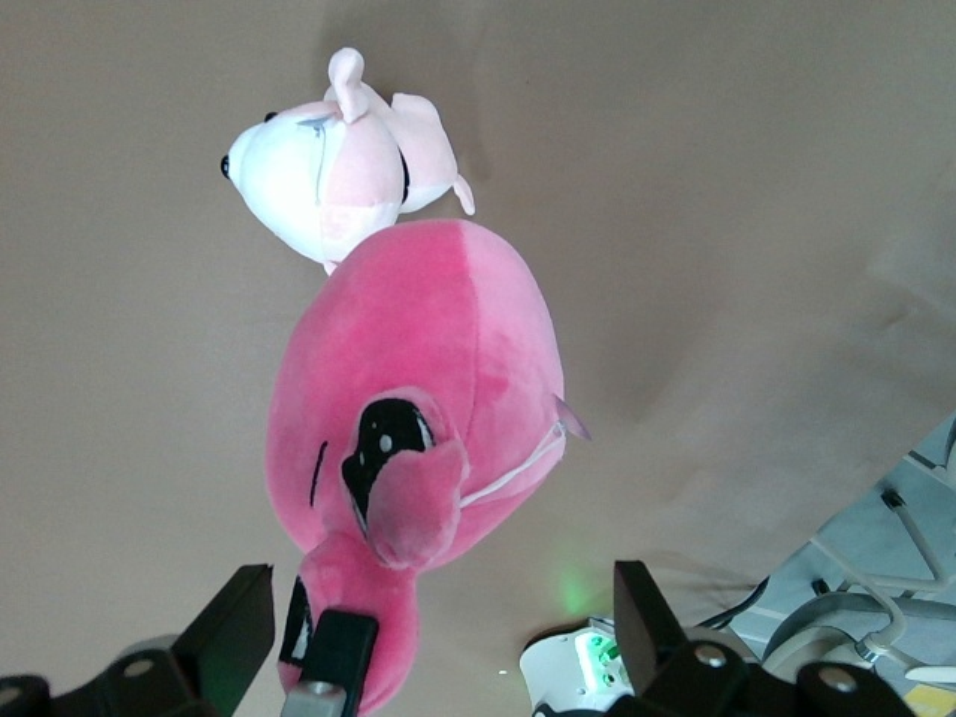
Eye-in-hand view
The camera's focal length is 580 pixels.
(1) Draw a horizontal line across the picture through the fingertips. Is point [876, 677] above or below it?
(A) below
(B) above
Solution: (A)
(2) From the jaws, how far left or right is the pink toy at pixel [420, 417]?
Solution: 0.007 meters left
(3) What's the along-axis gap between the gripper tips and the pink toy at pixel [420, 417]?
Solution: 0.011 meters
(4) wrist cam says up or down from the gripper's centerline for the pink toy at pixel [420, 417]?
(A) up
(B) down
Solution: (A)
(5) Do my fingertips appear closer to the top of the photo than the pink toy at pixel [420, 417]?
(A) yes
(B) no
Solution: (B)
